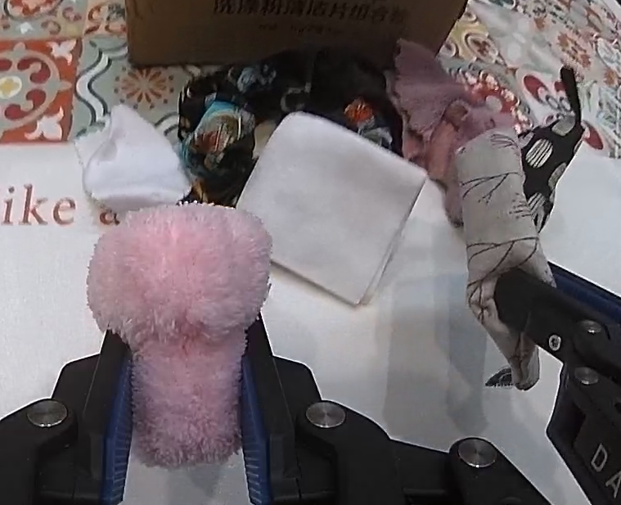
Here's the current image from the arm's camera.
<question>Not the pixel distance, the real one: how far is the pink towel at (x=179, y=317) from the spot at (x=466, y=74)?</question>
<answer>15.1in</answer>
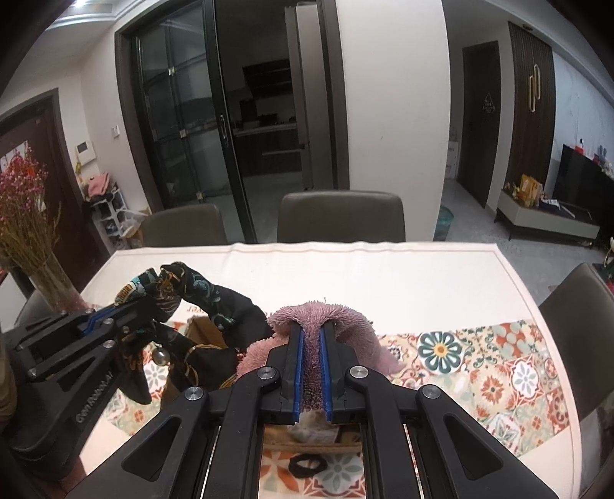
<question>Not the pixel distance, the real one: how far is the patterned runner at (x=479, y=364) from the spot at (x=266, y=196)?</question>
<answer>109.6in</answer>
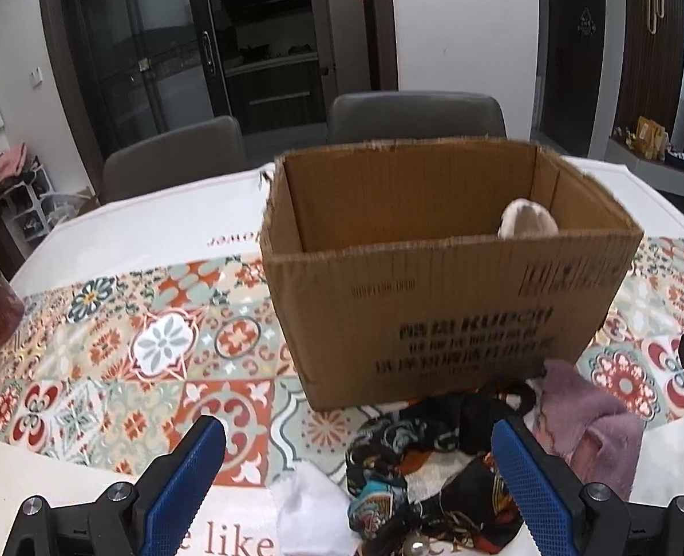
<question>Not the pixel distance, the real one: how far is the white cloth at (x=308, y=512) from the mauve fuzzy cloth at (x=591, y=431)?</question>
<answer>8.1in</answer>
